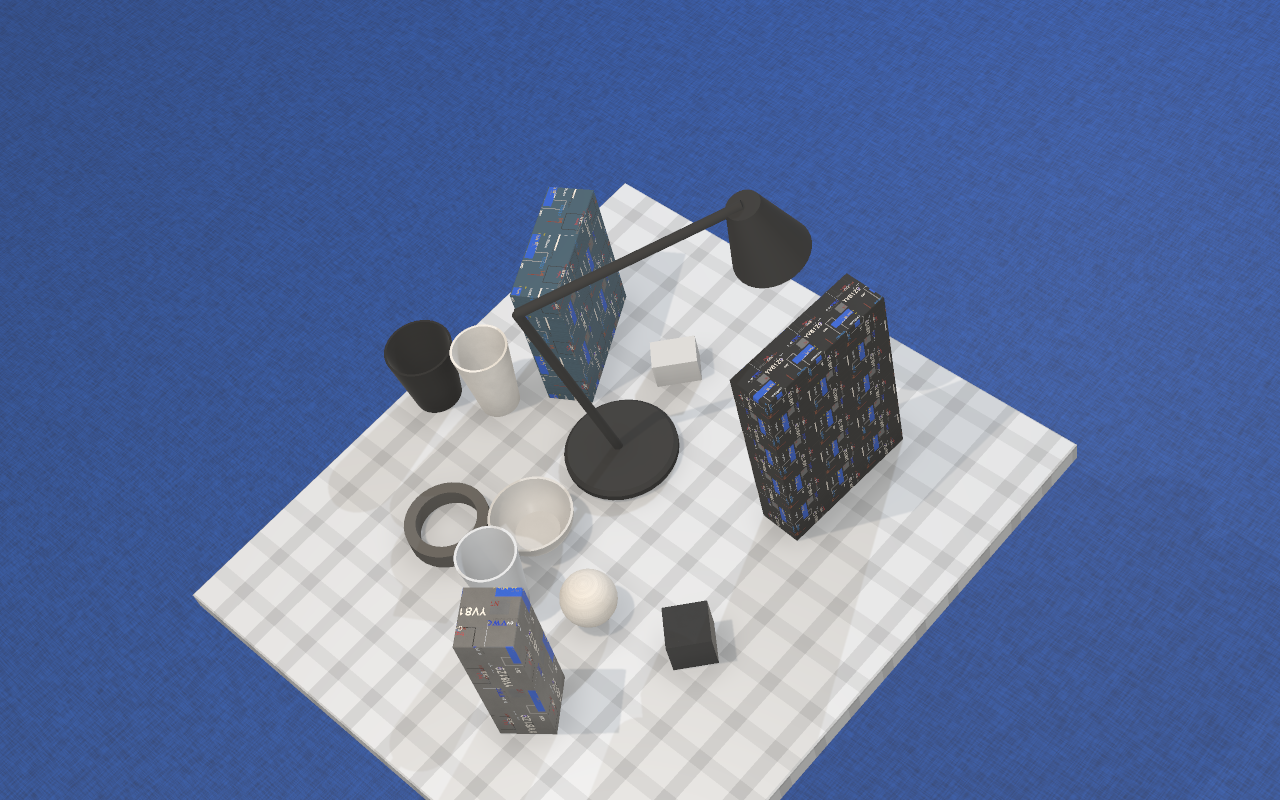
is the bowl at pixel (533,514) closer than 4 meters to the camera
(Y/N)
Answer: Y
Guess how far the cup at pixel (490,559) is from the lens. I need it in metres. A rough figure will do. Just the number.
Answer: 2.2
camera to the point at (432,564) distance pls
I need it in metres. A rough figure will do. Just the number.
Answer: 2.3
